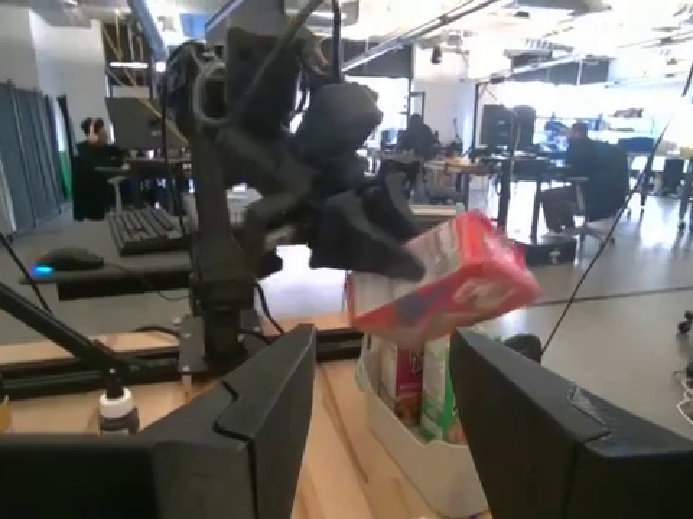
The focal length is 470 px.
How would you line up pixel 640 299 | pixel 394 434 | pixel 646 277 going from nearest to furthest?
1. pixel 394 434
2. pixel 640 299
3. pixel 646 277

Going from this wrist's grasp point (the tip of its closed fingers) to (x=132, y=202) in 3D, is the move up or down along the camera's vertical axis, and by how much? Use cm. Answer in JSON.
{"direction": "up", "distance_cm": 45.0}

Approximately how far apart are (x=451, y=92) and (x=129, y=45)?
357.5cm

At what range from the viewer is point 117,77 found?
514.4cm

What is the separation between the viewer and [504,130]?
459.5 centimetres

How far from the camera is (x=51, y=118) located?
5422 millimetres

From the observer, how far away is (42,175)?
17.797 ft

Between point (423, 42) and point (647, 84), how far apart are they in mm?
2430

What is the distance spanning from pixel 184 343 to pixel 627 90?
18.917 ft

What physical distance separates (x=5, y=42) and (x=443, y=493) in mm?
6423

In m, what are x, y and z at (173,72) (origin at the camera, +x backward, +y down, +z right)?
(-0.582, -0.232, -0.214)

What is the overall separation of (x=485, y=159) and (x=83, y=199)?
143.41 inches

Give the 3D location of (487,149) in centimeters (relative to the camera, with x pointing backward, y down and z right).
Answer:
(-470.0, -110.8, 141.6)

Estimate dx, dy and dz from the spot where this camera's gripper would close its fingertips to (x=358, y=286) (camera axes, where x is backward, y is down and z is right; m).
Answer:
(-0.249, 0.001, -0.002)

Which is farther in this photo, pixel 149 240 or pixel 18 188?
pixel 18 188

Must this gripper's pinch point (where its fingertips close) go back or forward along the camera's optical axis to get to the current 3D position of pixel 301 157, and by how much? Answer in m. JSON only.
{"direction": "forward", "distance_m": 0.253}

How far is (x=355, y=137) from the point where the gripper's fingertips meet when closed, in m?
0.256

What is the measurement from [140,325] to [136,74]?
16.941ft

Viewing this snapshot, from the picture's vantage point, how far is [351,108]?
1.085 ft

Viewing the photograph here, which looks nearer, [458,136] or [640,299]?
[640,299]

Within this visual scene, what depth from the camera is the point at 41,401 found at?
58.0cm

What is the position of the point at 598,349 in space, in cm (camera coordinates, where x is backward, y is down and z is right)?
(-265.8, 51.8, 144.5)

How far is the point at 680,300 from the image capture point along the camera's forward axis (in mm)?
3405

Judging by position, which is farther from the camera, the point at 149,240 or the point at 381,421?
the point at 149,240

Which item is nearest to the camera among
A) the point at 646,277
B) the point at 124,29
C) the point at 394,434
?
the point at 394,434

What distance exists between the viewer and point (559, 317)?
3.077 meters

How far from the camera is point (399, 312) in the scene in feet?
1.110
